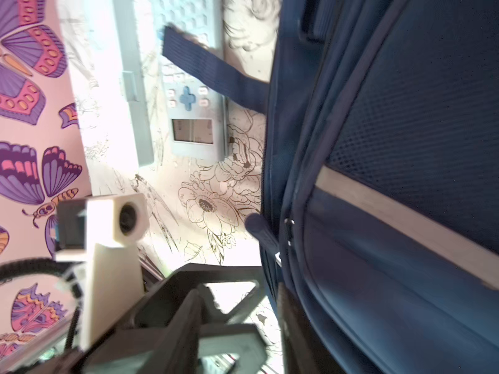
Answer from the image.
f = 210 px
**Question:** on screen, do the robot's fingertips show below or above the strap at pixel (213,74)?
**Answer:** below

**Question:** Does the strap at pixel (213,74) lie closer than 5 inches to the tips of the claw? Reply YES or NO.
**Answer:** NO

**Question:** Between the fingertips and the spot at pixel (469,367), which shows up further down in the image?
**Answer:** the spot at pixel (469,367)

